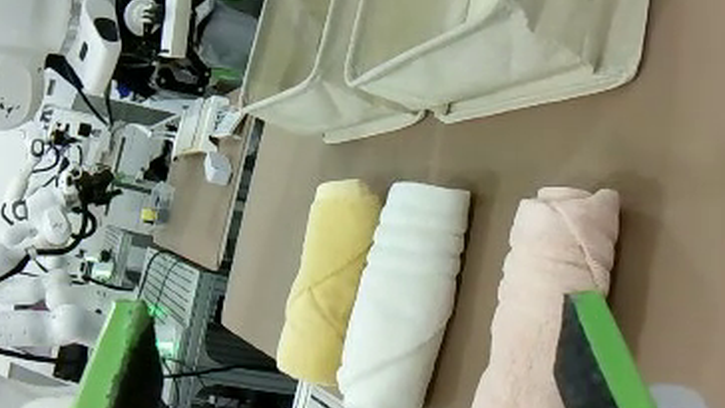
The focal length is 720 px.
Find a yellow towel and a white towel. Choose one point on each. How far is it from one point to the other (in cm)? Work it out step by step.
Yellow towel: pixel (341, 215), depth ≈ 76.9 cm
White towel: pixel (403, 305), depth ≈ 60.1 cm
Offset in the image plane ≈ 8.2 cm
Depth offset = 76.9 - 60.1 = 16.8 cm
Distance = √(offset in the image plane² + depth offset²) = √(8.2² + 16.8²) = 18.7 cm
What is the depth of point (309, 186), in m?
1.030
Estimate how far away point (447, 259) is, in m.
0.620
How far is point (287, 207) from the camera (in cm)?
109.0
